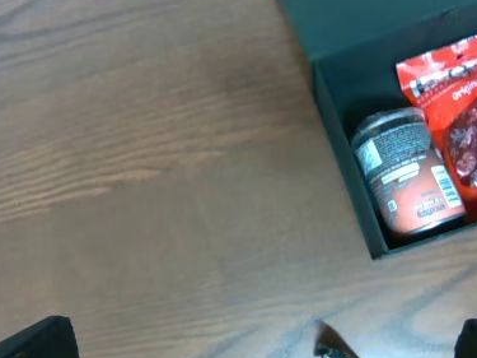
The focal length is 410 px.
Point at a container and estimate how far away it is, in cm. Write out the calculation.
Pixel: (403, 168)
Edges: (379, 113), (430, 228)
Span in the image = √((430 − 379)² + (228 − 113)²) = 126 px
True span ≈ 10.6 cm
Distance = focal length × true span ÷ span in the image = 410 × 10.6 ÷ 126 = 34.5 cm
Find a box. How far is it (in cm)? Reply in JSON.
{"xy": [373, 13], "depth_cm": 37.2}
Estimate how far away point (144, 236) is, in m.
0.442
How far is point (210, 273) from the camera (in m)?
0.423
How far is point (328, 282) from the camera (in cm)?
40.3
